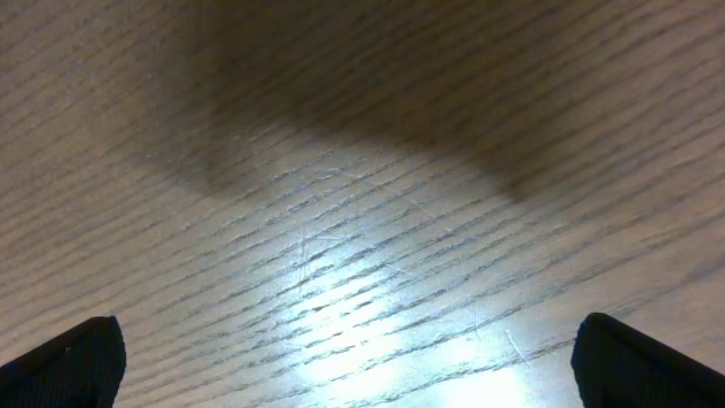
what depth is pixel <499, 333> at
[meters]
0.139

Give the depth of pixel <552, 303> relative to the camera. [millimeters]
135

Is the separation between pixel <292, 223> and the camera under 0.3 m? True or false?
true

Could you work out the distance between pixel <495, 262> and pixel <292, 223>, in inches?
2.5

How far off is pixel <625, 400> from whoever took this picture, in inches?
2.9

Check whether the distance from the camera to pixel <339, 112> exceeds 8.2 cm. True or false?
true

